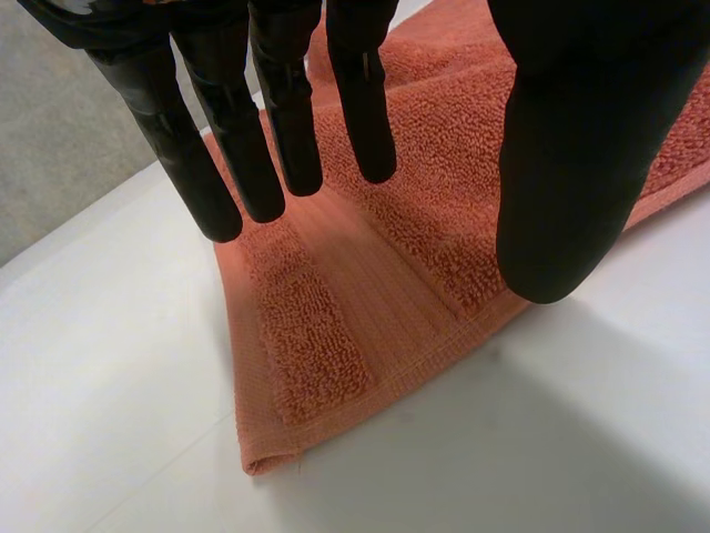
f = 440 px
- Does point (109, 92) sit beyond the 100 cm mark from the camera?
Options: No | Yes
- No
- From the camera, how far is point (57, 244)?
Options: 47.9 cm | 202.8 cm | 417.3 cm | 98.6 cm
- 47.9 cm
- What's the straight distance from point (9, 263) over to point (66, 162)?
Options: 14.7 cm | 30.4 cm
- 14.7 cm
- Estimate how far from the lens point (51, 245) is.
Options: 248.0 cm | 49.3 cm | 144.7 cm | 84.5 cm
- 49.3 cm
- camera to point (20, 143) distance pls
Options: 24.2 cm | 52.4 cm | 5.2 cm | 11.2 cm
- 52.4 cm
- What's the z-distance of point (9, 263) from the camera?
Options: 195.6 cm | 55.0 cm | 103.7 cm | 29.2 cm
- 55.0 cm
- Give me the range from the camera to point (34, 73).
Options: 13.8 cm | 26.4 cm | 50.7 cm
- 50.7 cm
